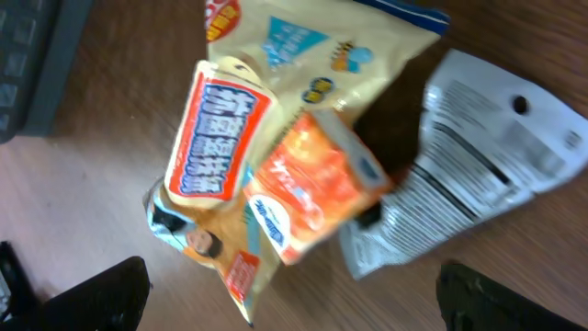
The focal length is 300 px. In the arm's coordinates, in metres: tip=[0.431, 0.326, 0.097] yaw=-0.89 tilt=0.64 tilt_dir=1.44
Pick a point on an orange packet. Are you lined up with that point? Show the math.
Orange packet: pixel (319, 182)
Going straight down, the gripper lands at: (354, 232)
Gap right in the image ≈ -0.010 m
Gap up in the image ≈ 0.027 m
Image right, in the arm's axes = (cos(yaw), sin(yaw)) = (cos(-0.89), sin(-0.89)) = (0.629, -0.777)
Image up, in the arm's axes = (-sin(yaw), cos(yaw)) = (0.777, 0.629)
Move = gap right × image right + gap up × image up = -0.010 × (0.629, -0.777) + 0.027 × (0.777, 0.629) = (0.015, 0.025) m
New position = tip + move = (0.431, 0.326) + (0.015, 0.025) = (0.446, 0.351) m
Length of the move = √(0.015² + 0.025²) = 0.029 m
Lined up (within 0.02 m)? 0.029 ≥ 0.02, so no
